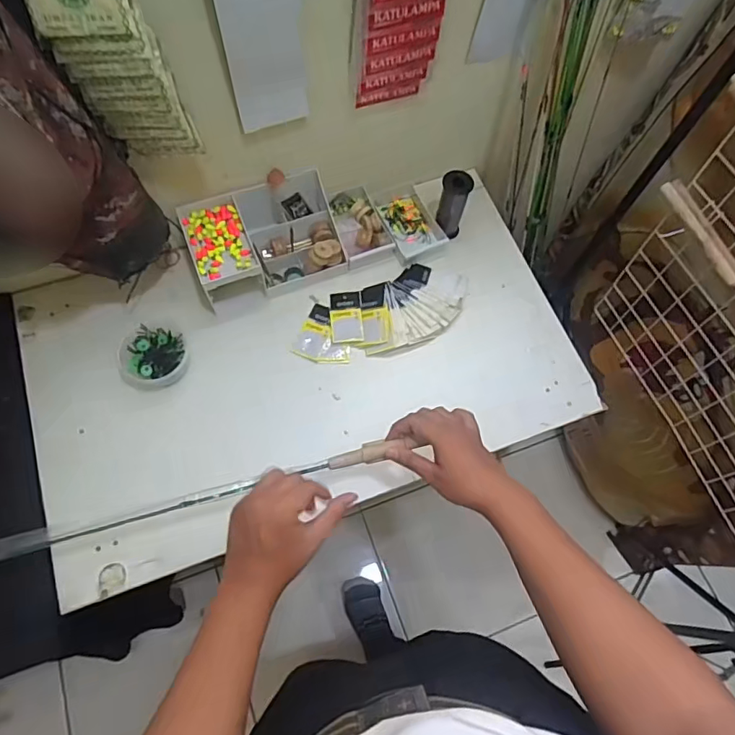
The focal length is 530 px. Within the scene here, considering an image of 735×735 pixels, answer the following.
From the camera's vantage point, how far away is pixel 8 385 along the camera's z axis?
2.549ft

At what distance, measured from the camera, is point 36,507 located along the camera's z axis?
711 mm

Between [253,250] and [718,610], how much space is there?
1113 millimetres

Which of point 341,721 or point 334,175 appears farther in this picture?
point 334,175

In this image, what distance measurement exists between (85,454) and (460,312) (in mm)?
594

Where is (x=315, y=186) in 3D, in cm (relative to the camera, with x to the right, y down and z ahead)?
(-8.4, -29.0, 84.1)

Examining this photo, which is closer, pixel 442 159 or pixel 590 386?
pixel 590 386

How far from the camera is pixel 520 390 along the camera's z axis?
79.8 cm

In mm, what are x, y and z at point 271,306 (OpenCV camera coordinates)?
(-154, -97, 838)

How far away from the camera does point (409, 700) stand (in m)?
0.433

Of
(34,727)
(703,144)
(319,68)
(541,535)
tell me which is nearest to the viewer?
(541,535)

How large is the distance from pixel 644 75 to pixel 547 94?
1.019ft

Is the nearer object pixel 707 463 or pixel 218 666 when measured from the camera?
pixel 218 666

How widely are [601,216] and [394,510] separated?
84.4 cm

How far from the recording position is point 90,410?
0.760m

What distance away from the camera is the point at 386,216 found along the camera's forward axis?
917mm

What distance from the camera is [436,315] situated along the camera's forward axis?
83.4 cm

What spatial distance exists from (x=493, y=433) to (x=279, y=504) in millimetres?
370

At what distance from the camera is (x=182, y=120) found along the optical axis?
24.21 inches

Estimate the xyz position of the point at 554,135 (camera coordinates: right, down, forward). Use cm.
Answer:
(28.6, -35.5, 80.2)

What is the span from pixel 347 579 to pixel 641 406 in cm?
79.5

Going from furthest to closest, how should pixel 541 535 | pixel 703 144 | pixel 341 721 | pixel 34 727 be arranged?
pixel 34 727 > pixel 703 144 > pixel 541 535 > pixel 341 721

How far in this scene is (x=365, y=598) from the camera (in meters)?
1.292
